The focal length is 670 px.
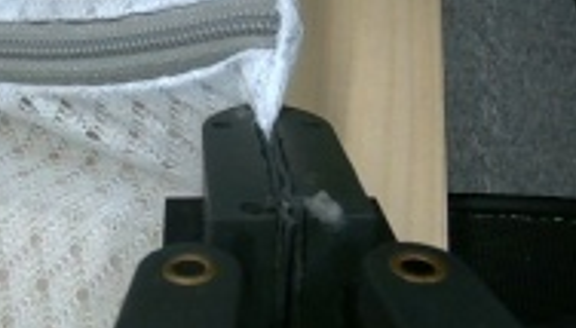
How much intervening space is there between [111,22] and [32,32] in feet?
0.054

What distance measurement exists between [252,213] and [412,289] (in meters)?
0.020

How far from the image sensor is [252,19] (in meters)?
0.132

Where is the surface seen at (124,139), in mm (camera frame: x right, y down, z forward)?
(-30, -5, 120)

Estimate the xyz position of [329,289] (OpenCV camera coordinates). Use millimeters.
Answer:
(4, 14, 78)

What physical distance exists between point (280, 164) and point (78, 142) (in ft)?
0.164

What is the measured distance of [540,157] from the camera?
1059 mm

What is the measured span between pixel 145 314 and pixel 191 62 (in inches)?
2.86

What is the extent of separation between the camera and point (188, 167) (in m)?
0.119

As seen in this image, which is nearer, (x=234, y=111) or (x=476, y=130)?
(x=234, y=111)

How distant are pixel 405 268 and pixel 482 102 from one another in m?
1.073

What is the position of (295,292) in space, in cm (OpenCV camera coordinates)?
(0.1, 1.5, 7.8)

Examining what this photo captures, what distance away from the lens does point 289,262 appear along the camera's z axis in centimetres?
7.8

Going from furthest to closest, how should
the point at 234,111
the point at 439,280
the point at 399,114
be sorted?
1. the point at 399,114
2. the point at 234,111
3. the point at 439,280

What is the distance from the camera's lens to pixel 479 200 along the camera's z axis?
11.74 inches

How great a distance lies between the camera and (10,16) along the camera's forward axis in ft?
0.438

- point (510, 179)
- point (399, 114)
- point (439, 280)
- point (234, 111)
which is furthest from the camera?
point (510, 179)

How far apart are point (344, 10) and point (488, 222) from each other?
0.153 meters

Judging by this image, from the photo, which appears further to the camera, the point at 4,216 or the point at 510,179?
the point at 510,179

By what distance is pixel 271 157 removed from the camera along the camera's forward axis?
0.090 meters

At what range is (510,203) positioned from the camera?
0.299m

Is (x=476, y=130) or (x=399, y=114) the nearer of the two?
(x=399, y=114)

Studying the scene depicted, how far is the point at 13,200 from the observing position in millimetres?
109
